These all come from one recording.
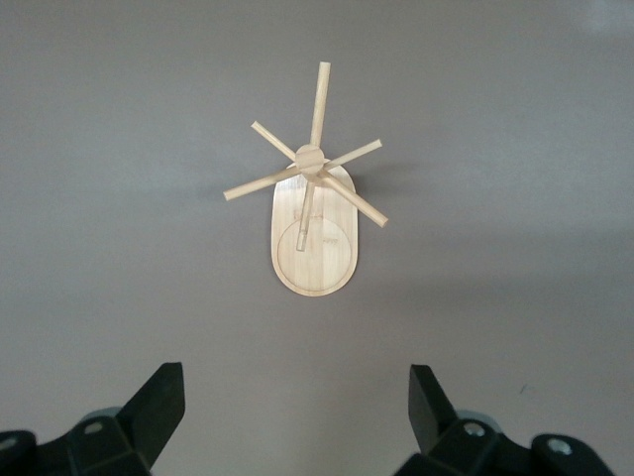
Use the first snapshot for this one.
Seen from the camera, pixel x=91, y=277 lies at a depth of 628 millimeters.
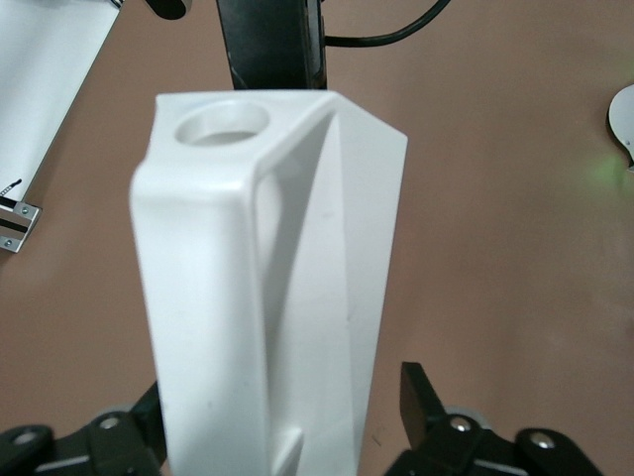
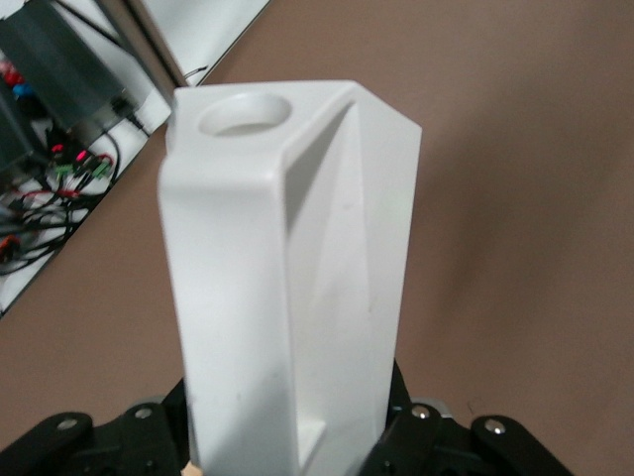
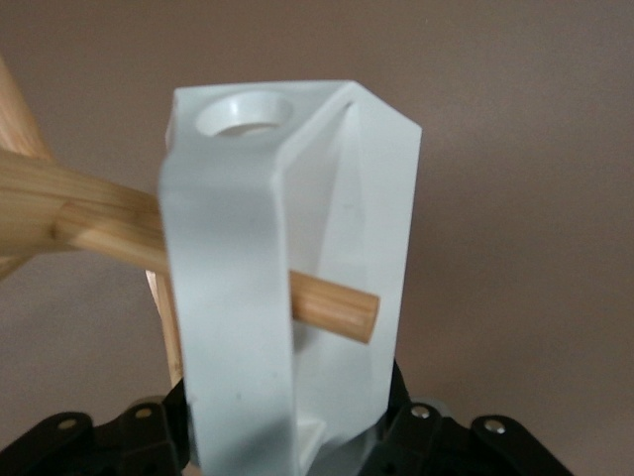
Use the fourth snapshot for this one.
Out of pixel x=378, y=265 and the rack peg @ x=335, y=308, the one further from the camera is pixel x=378, y=265.
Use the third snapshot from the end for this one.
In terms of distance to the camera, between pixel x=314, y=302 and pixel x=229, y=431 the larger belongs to pixel x=314, y=302.
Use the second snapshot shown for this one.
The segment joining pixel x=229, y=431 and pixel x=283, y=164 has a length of 79 millimeters.
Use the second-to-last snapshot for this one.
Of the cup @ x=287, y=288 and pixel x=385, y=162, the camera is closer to the cup @ x=287, y=288.
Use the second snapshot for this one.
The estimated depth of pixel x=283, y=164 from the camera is 112 millimeters.
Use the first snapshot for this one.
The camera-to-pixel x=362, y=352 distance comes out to 641 millimeters.
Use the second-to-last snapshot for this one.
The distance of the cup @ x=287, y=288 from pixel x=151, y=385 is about 594 millimeters.
